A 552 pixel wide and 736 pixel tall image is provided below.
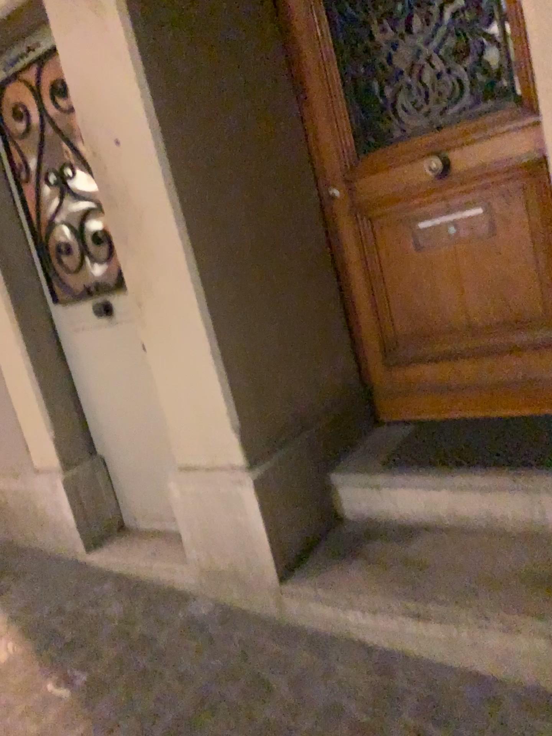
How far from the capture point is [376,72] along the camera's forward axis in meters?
2.08

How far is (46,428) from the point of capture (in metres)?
2.32

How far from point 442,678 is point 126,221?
1.49 metres

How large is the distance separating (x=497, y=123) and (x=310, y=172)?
0.67 meters

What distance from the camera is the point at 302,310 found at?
6.99ft

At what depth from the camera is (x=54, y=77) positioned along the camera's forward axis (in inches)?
78.6

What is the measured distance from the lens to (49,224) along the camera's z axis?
2205 mm

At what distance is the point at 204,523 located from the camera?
1927 millimetres

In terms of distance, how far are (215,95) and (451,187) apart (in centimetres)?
82

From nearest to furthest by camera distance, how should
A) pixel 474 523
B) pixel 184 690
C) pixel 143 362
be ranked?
pixel 184 690 → pixel 474 523 → pixel 143 362

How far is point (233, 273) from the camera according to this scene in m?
1.83

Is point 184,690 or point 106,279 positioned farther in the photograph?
point 106,279

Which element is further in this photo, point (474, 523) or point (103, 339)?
point (103, 339)

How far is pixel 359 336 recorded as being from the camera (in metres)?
2.38

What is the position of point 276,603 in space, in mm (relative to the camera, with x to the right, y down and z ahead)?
(4, 732, 1850)

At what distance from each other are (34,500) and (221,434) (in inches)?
44.1

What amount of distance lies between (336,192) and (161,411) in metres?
1.03

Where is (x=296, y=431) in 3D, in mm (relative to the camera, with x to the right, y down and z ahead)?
(71, 233, 2016)

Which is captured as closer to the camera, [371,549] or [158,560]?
[371,549]

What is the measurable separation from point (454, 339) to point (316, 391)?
53 cm

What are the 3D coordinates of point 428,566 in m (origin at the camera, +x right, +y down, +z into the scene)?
(0.44, 0.59, 1.76)

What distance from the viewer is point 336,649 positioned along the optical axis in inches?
67.6

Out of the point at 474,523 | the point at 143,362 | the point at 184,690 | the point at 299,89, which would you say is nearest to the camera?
the point at 184,690
